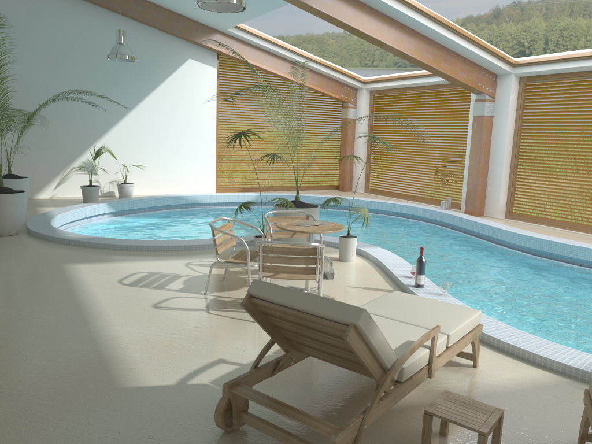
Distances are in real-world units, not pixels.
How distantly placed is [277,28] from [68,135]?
1117 centimetres

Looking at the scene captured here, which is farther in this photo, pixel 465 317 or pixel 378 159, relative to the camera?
pixel 378 159

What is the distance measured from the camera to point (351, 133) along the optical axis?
15.3m

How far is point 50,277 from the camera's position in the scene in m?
5.62

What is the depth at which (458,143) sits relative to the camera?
12.6 m

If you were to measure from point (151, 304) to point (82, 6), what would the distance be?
369 inches

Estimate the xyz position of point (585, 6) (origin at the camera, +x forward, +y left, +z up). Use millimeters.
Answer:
(16025, -9044, 6731)

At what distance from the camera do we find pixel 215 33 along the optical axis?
12809 mm

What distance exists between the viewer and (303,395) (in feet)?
10.7

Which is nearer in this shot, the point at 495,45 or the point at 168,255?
the point at 168,255

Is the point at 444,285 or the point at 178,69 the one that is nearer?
the point at 444,285

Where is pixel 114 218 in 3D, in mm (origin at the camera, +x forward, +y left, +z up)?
(11004, 3890, 81)

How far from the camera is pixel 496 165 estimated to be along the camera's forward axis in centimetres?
1109

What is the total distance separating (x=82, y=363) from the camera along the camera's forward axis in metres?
3.59

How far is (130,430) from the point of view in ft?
9.22

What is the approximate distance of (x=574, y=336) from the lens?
5145 millimetres

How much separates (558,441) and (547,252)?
21.1ft

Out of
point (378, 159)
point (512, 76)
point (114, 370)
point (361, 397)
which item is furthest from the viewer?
point (378, 159)

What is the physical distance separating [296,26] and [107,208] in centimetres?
1255

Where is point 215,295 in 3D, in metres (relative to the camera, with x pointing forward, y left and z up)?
(5.21, 0.81, -0.74)

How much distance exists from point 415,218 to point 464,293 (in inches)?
235

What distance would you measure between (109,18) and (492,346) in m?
11.3

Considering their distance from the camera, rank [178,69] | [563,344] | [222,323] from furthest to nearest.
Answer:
[178,69], [563,344], [222,323]
